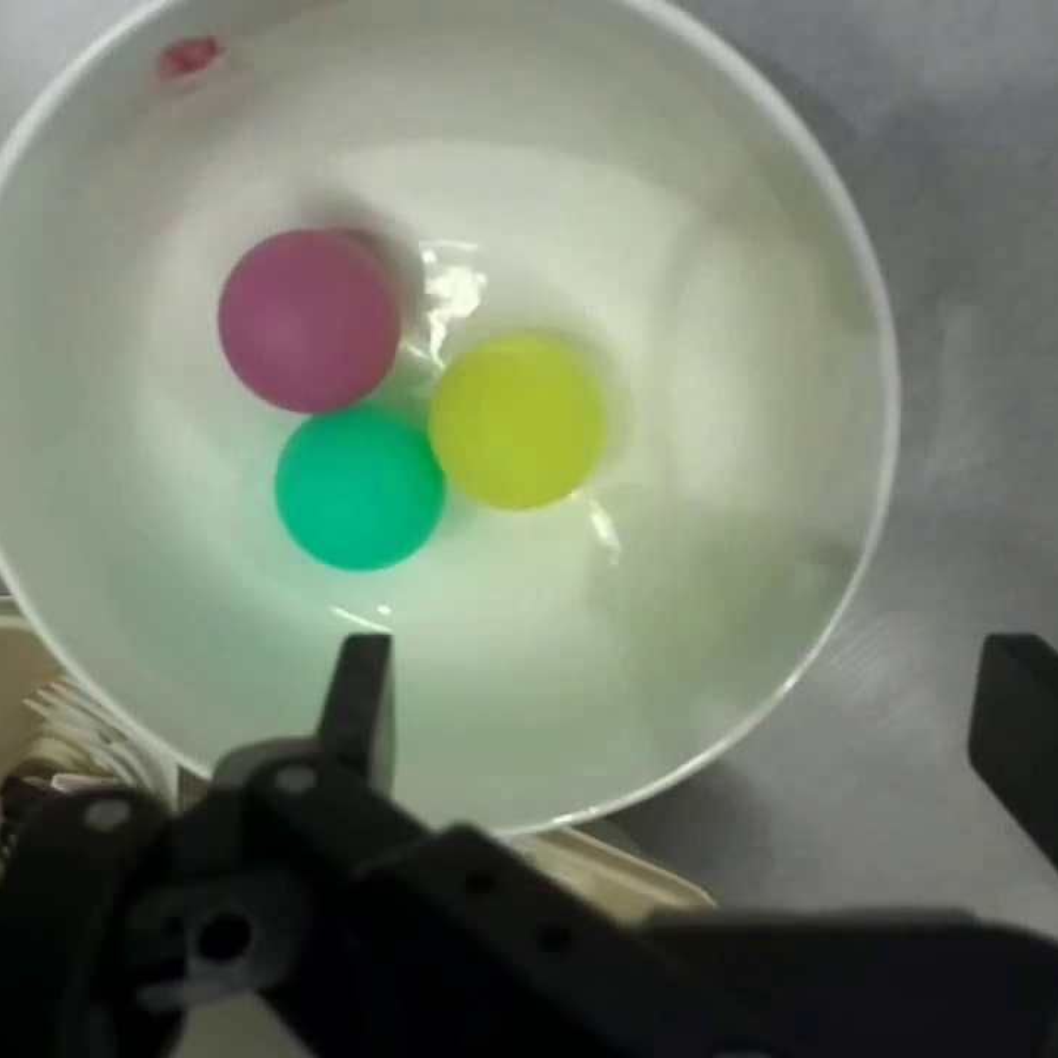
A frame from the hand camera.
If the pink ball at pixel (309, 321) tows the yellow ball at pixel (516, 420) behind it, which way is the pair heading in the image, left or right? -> left
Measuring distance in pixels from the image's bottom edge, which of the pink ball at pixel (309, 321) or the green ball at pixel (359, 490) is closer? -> the green ball
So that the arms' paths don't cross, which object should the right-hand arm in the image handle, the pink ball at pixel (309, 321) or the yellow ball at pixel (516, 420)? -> the yellow ball
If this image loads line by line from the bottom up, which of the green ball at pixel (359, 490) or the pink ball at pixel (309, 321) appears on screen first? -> the green ball
